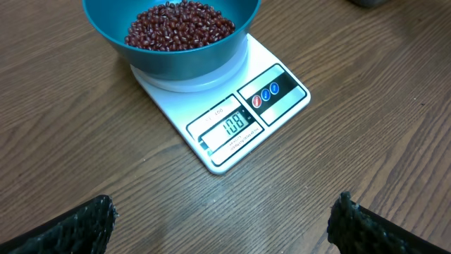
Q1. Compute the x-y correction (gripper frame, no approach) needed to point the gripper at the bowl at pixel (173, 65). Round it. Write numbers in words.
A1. Left five centimetres, up three centimetres.

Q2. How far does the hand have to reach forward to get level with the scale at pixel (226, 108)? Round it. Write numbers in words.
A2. Seventeen centimetres.

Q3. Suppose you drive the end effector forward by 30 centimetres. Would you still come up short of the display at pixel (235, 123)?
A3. No.

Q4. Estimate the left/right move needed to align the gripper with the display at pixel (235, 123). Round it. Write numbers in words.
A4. Right one centimetre.

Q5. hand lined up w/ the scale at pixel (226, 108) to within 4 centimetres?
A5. Yes.

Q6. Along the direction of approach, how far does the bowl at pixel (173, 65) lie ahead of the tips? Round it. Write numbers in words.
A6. Thirteen centimetres.

